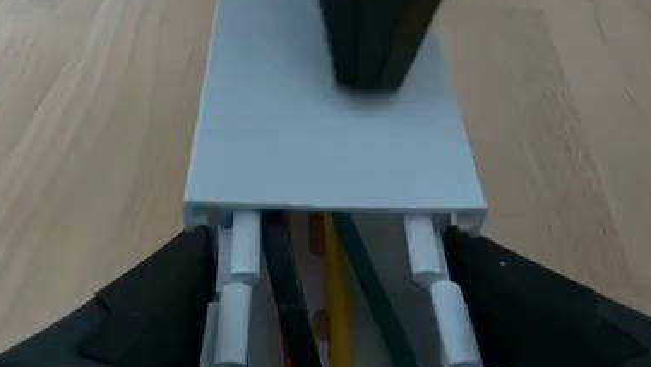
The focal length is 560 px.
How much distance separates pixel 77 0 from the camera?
0.207 m

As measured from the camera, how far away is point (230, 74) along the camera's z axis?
0.110 m

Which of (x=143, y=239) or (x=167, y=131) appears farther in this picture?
(x=167, y=131)

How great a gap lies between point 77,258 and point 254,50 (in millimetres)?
69

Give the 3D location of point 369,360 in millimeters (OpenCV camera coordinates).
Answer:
(9, 38, 121)

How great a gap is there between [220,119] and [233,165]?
1.1cm

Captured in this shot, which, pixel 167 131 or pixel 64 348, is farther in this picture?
pixel 167 131

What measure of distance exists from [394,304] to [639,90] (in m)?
0.120

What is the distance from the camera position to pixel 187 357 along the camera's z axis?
0.271 feet

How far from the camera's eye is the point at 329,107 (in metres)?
0.107

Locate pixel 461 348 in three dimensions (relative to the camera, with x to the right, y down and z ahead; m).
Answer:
(0.020, 0.024, 0.084)

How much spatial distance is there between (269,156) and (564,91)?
0.408 ft

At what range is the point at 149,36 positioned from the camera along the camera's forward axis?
0.634ft

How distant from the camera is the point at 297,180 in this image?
9.7 cm

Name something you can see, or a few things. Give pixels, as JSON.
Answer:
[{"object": "thin cables", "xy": [334, 330]}]

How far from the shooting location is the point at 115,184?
150mm

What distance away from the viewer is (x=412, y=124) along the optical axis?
106mm

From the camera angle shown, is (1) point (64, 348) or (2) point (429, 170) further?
(2) point (429, 170)
